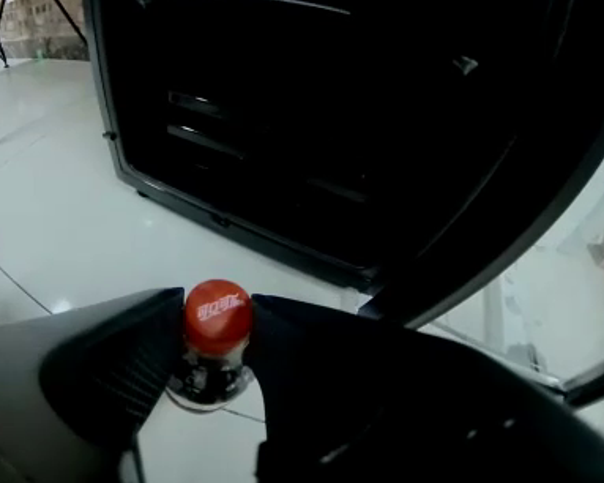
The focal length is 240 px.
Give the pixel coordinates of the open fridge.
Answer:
(355, 14)

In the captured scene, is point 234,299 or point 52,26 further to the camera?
point 52,26

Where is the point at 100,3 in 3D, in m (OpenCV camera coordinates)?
(-0.174, -0.216, 0.094)

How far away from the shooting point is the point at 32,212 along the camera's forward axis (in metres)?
0.204

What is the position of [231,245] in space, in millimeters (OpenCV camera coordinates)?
(-86, 7, 289)

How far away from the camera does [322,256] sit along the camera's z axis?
272 mm

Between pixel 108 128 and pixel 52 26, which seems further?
pixel 52 26

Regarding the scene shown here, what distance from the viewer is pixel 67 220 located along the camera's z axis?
22.3cm

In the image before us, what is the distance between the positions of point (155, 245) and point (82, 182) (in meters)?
0.186

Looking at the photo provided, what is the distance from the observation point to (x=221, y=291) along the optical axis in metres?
0.104

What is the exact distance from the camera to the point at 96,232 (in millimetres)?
233

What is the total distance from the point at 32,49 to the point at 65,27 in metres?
0.395

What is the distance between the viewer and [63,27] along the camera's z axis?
16.05 inches

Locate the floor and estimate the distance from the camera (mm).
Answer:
[68, 223], 222 mm

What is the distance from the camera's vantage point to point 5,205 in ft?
0.607

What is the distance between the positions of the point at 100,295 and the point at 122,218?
0.111m

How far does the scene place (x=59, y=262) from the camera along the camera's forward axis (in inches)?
7.68

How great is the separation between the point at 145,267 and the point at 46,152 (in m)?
0.357
